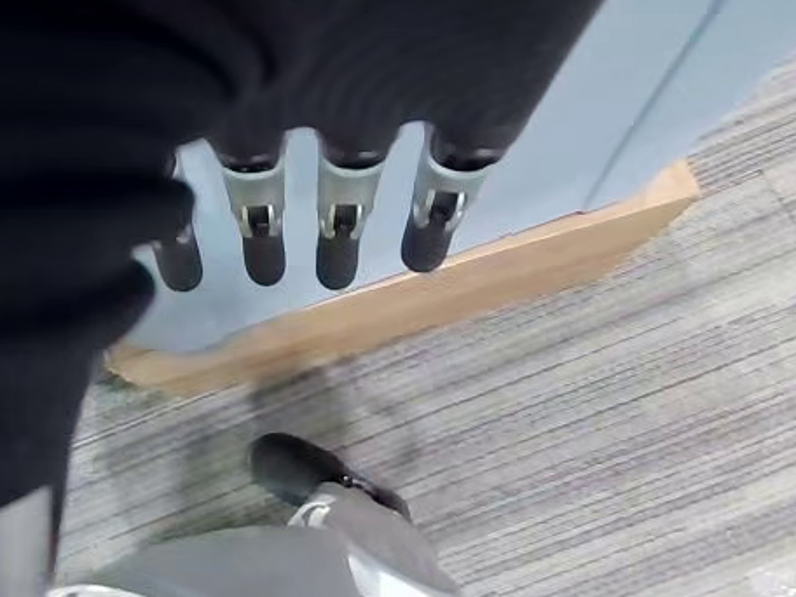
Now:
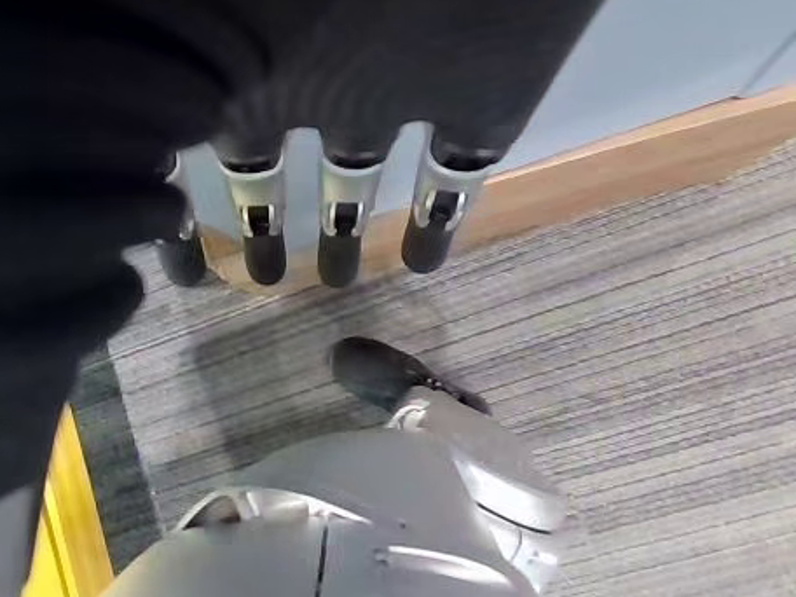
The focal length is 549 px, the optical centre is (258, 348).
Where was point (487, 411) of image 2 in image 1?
[401, 507]
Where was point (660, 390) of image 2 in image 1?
[566, 479]
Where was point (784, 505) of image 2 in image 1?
[699, 592]
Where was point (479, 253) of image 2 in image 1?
[386, 352]
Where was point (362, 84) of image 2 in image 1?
on the gripper
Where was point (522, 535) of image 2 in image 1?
out of view
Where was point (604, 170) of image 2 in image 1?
[482, 273]
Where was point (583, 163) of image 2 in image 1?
[460, 267]
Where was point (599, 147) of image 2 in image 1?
[471, 253]
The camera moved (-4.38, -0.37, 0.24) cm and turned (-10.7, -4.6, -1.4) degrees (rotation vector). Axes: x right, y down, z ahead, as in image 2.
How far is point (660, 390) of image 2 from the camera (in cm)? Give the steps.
In image 1: (566, 479)
Lens distortion: small
Corrected for the turn = (566, 479) rotated by (10.7, 4.6, 1.4) degrees = (615, 386)
Shift in x = 615 - 660 = -45 px
Pixels from centre = 615 - 258 = 357 px
Depth = (focal length * move right - pixels from centre * move ahead) / shift = (549 * (-4.38) - 357 * 0.24) / (-45) = (-2404.62 - 85.68) / (-45) = -2490.3 / (-45) = 55.3 cm
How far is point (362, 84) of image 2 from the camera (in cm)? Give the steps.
In image 1: it moves with the camera, so can't triangulate
Depth ~ 9.4 cm
